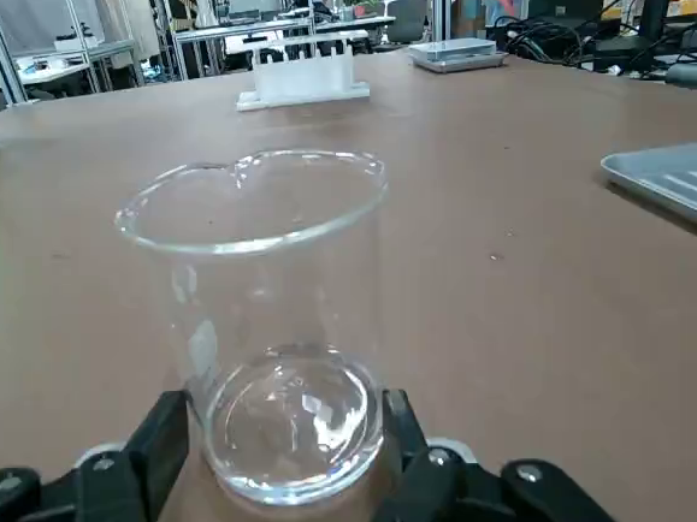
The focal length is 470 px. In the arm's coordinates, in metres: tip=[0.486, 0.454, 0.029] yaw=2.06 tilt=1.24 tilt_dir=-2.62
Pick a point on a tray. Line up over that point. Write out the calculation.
Tray: at (657, 173)
Spot straight below the gripper: (292, 429)
Offset right in the image ~ 0.262 m
Offset up in the image ~ 0.209 m
Image right, in the arm's axes = (cos(yaw), sin(yaw)) = (cos(2.06), sin(2.06)) = (-0.470, 0.883)
Image up, in the arm's axes = (-sin(yaw), cos(yaw)) = (-0.883, -0.470)
Move = offset right * image right + offset up * image up = 0.262 * (-0.470, 0.883) + 0.209 * (-0.883, -0.470) = (-0.308, 0.133) m
Target = tip + move = (0.486, 0.454) + (-0.308, 0.133) = (0.178, 0.587) m
Distance to move = sqrt((-0.308)**2 + 0.133**2) = 0.335 m
Lined up already (within 0.02 m)? 0.335 >= 0.02, so no
